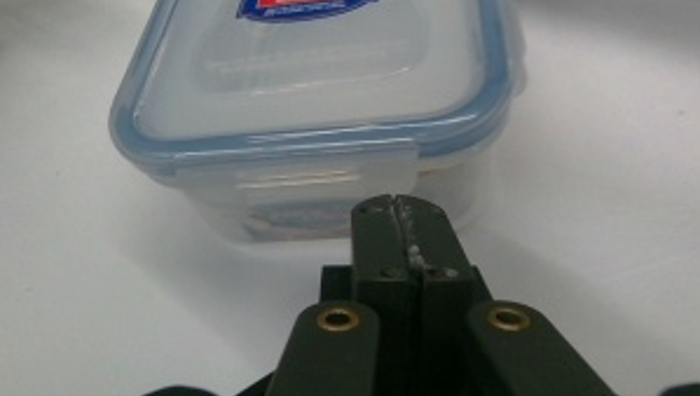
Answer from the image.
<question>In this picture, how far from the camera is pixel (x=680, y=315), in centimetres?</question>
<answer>11.5</answer>
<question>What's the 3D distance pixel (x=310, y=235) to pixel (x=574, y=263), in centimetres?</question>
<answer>7.2</answer>
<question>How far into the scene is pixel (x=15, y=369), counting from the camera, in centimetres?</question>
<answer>14.5</answer>
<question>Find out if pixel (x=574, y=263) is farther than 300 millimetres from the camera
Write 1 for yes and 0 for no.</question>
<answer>0</answer>
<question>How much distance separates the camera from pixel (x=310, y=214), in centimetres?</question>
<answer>13.2</answer>
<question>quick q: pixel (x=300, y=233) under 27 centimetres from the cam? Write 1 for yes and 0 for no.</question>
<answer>1</answer>
